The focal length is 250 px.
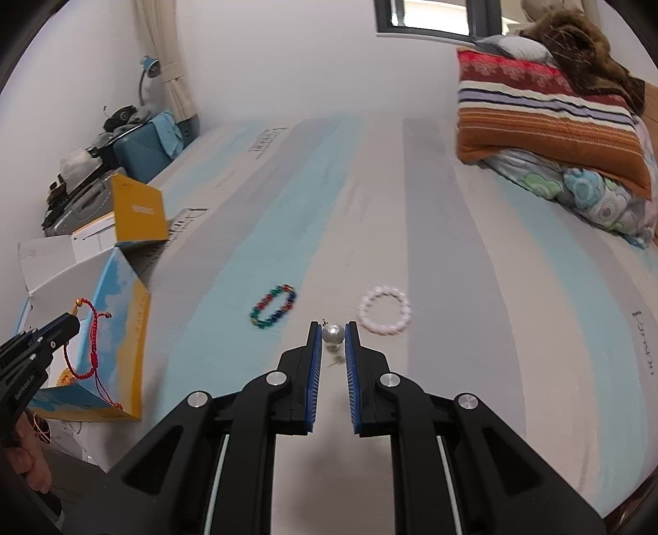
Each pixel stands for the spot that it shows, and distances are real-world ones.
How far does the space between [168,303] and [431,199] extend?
0.555m

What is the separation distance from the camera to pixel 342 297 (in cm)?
33.8

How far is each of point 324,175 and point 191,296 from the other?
1.450ft

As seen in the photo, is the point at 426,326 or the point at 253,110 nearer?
the point at 426,326

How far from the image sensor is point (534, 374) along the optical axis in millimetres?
221

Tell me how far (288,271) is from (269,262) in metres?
0.042

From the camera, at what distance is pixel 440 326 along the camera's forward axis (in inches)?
11.52

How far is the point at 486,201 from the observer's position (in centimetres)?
51.5

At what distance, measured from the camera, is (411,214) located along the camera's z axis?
481mm

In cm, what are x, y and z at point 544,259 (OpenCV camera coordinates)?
(39.0, -1.6, 35.7)

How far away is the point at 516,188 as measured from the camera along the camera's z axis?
0.565 metres

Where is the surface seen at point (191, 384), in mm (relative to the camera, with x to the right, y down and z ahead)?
(-179, 143, 252)

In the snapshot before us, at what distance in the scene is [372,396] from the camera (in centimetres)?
7.1

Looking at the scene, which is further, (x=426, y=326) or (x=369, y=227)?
(x=369, y=227)

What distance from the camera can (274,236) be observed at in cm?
45.6

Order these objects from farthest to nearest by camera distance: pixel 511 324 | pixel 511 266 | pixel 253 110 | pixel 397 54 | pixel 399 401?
1. pixel 253 110
2. pixel 397 54
3. pixel 511 266
4. pixel 511 324
5. pixel 399 401

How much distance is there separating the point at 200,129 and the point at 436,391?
151.1cm

